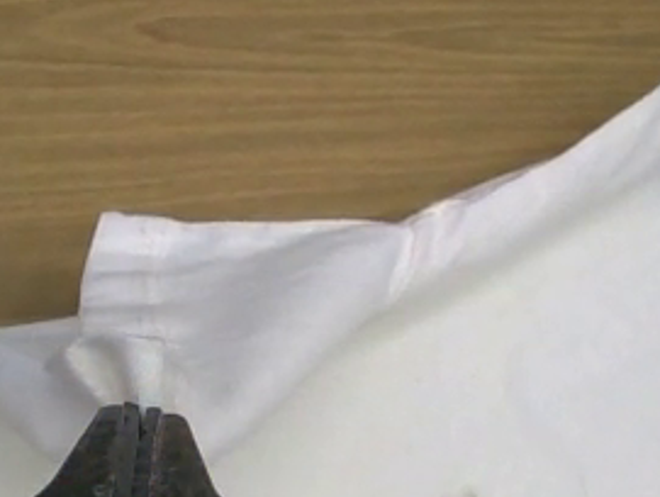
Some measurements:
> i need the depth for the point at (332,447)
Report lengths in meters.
Approximately 0.330 m.
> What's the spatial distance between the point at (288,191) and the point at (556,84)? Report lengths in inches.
Estimated: 5.9 in.
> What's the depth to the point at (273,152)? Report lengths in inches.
About 14.9 in.
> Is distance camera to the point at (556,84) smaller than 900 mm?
yep
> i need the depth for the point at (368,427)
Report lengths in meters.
It's 0.338 m away.
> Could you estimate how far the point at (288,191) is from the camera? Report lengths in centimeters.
About 37.3 cm from the camera.
